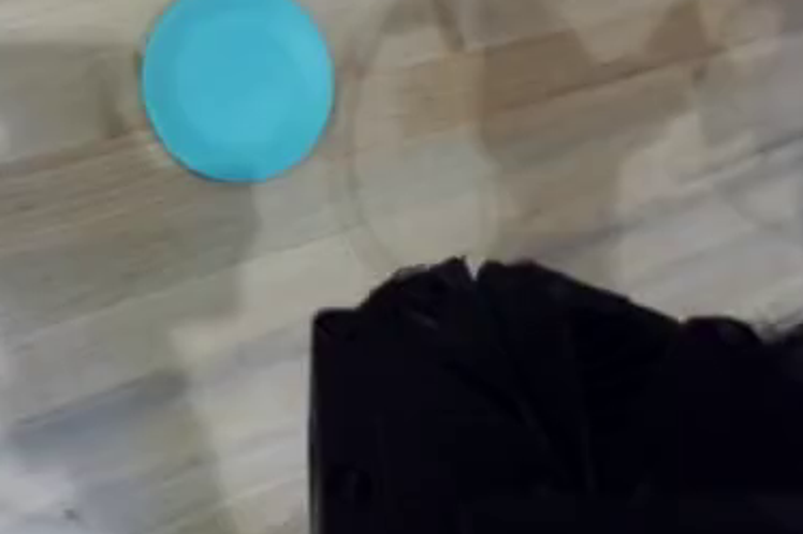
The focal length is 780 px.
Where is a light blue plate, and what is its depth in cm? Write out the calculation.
Location: (237, 58)
Opposite edges: (142, 81), (331, 81)
Apparent span = 331 - 142 = 189 px
Actual span: about 11.3 cm
Distance = focal length * actual span / apparent span = 780 * 11.3 / 189 = 46.6 cm
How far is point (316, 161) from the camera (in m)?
0.48
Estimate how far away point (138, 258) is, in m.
0.45
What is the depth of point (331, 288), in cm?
49.4
